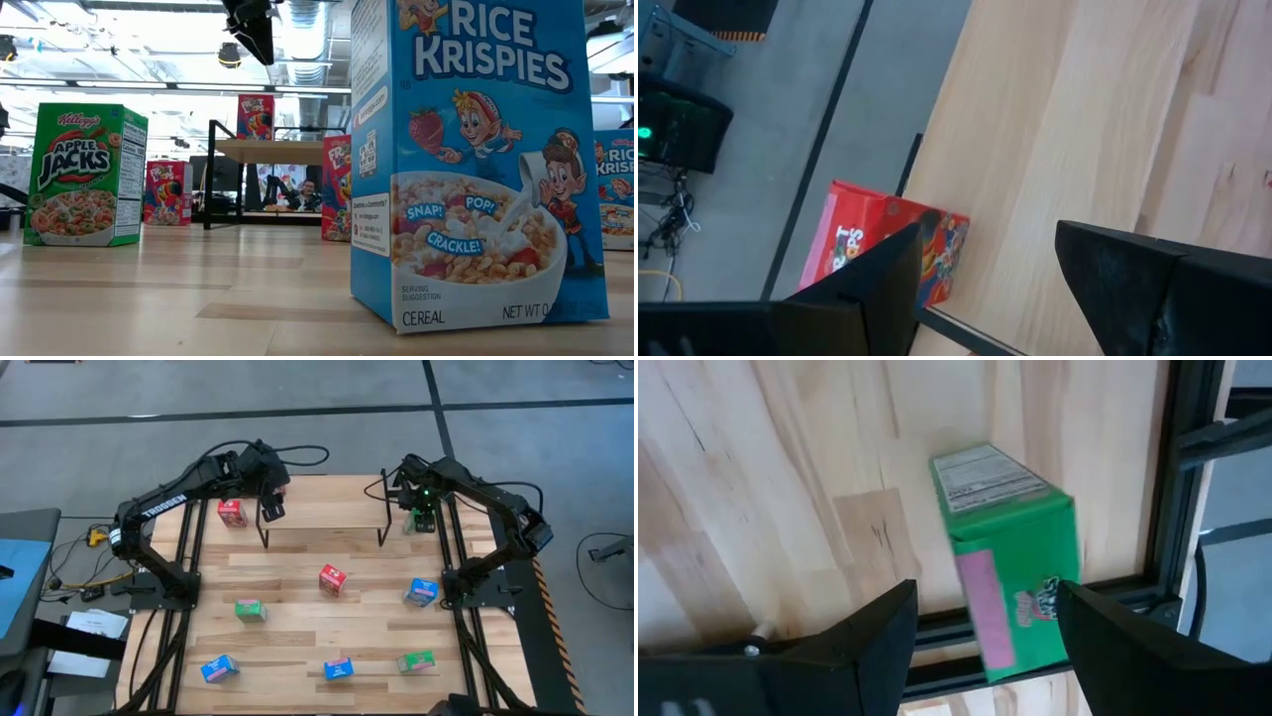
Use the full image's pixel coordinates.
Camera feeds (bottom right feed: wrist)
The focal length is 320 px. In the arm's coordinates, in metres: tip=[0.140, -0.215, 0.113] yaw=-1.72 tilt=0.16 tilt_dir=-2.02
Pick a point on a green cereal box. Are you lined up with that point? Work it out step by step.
Green cereal box: pixel (1020, 588)
Spot straight below the gripper: (985, 582)
Gap right in the image ≈ 0.014 m
Gap up in the image ≈ -0.003 m
Image right, in the arm's axes = (cos(yaw), sin(yaw)) = (cos(-1.72), sin(-1.72)) = (-0.149, -0.989)
Image up, in the arm's axes = (-sin(yaw), cos(yaw)) = (0.989, -0.149)
Move = gap right · image right + gap up · image up = 0.014 · (-0.149, -0.989) + (-0.003) · (0.989, -0.149) = (-0.005, -0.013) m
Goal = tip + move = (0.140, -0.215) + (-0.005, -0.013) = (0.135, -0.228) m
Distance to move = √((-0.005)² + (-0.013)²) = 0.014 m
Lined up (within 0.02 m)? 0.014 < 0.02, so yes
